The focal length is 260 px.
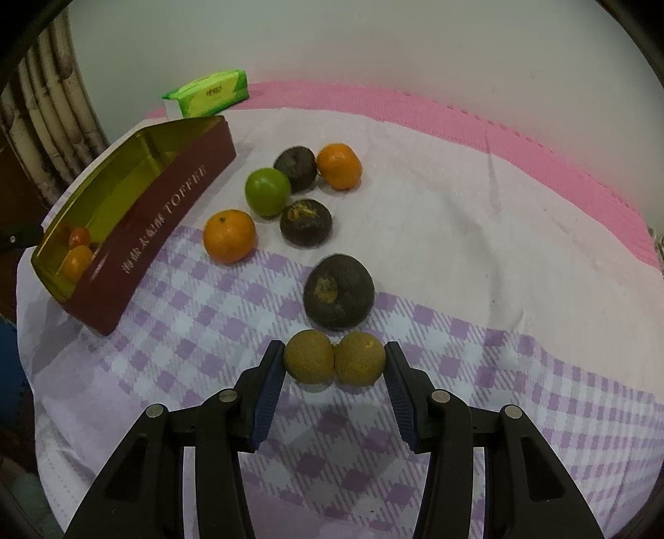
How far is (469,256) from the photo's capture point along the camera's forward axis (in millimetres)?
171

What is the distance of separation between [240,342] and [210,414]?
8.1 centimetres

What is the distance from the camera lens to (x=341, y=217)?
0.630 ft

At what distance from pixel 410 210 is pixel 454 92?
12.59 inches

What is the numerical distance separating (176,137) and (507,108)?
512 mm

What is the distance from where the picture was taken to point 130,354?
0.439ft

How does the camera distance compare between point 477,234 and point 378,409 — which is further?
point 477,234

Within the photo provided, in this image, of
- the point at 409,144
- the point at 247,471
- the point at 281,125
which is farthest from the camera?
the point at 281,125

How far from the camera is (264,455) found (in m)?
0.11

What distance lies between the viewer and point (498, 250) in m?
0.17

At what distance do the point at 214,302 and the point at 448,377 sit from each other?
15.3 centimetres

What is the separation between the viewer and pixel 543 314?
0.15 m

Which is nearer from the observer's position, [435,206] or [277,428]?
[277,428]

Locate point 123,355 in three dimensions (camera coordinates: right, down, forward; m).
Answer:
(-0.152, 0.054, 0.133)

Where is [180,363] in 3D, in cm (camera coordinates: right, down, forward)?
(-9.6, 5.2, 13.4)

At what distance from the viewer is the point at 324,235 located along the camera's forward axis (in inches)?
6.72

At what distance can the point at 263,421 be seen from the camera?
0.07 m
